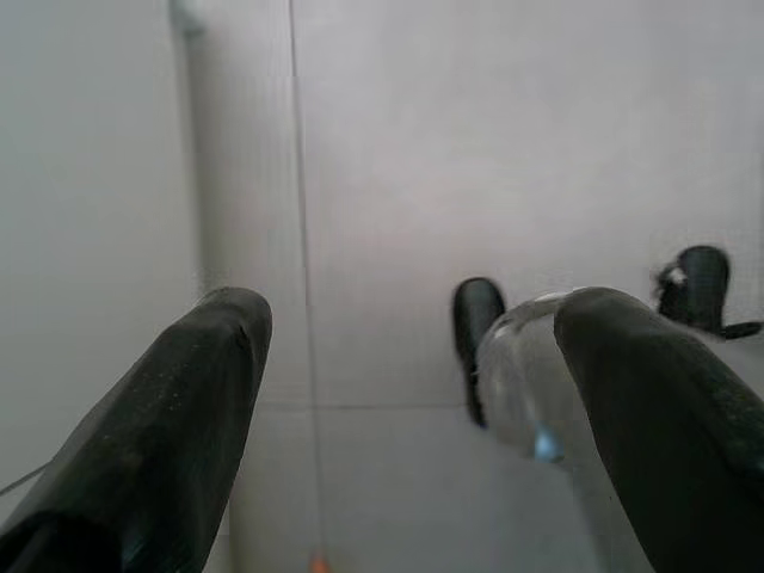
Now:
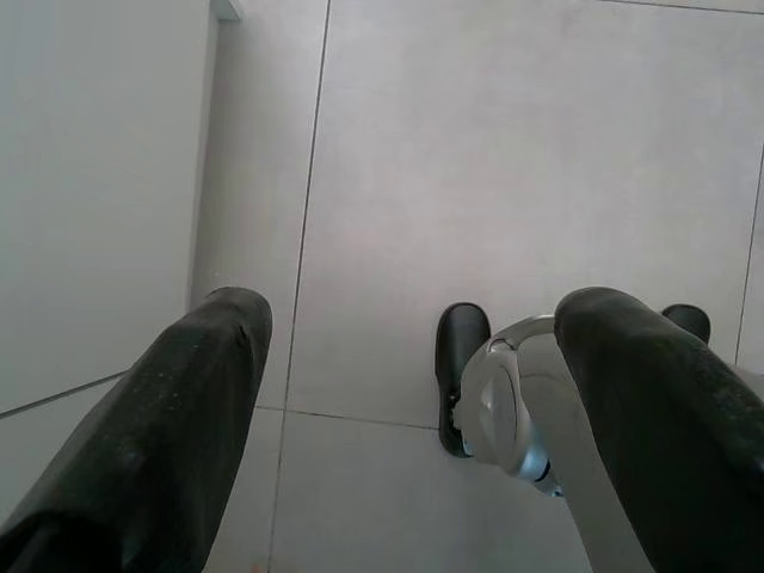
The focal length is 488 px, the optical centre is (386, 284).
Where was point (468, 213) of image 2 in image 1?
[465, 186]
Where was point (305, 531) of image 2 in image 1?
[351, 519]
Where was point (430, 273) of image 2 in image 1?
[435, 253]
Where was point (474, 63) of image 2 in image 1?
[449, 31]
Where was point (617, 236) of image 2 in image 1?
[622, 186]
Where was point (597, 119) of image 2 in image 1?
[585, 68]
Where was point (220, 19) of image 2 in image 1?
[186, 34]
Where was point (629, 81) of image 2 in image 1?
[614, 21]
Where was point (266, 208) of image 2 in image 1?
[264, 213]
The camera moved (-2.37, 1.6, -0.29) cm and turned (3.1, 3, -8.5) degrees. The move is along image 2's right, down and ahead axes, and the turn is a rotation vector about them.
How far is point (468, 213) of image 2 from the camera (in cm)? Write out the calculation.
Match in image 1: (465, 186)
Lens distortion: small
Corrected for the turn = (465, 186) rotated by (-3.1, -3, 8.5) degrees = (450, 224)
Shift in x = 450 − 468 = -18 px
Pixels from centre = 450 − 386 = 64 px
Depth = (focal length × move right − pixels from centre × move ahead) / shift = (488 × (-2.37) − 64 × (-0.29)) / (-18) = (-1156.56 − (-18.56)) / (-18) = -1138 / (-18) = 63.2 cm
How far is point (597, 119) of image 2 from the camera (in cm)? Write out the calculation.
Match in image 1: (585, 68)
Lens distortion: small
Corrected for the turn = (585, 68) rotated by (-3.1, -3, 8.5) degrees = (579, 131)
Shift in x = 579 − 597 = -18 px
Pixels from centre = 579 − 386 = 193 px
Depth = (focal length × move right − pixels from centre × move ahead) / shift = (488 × (-2.37) − 193 × (-0.29)) / (-18) = (-1156.56 − (-55.97)) / (-18) = -1100.59 / (-18) = 61.1 cm
